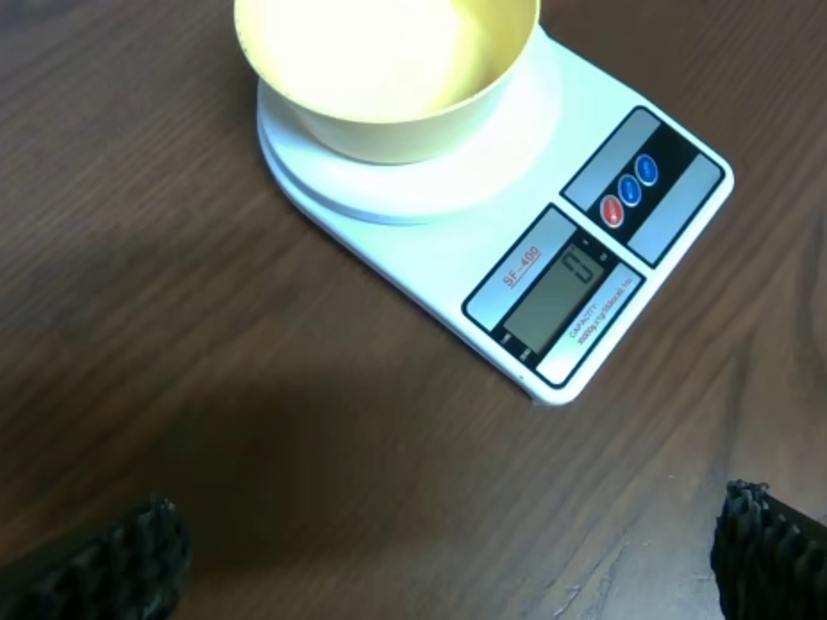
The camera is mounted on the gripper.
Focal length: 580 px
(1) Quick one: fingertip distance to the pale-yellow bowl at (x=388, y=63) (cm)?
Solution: approx 22.8 centimeters
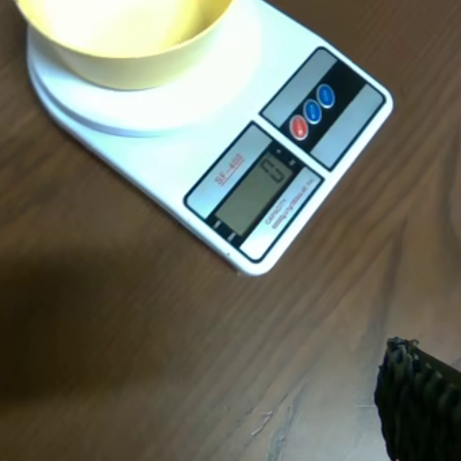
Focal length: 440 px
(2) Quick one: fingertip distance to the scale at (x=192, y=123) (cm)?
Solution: approx 17.9 centimeters
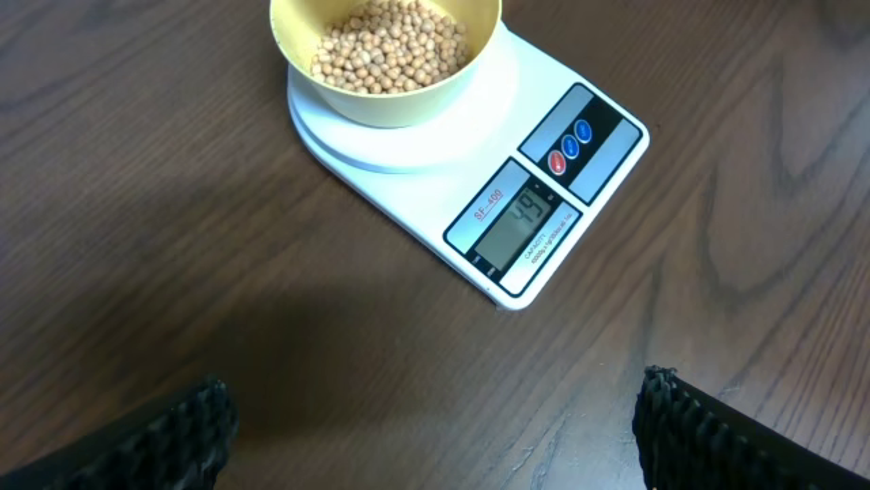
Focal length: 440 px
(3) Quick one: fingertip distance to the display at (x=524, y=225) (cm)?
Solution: approx 17.3 centimeters
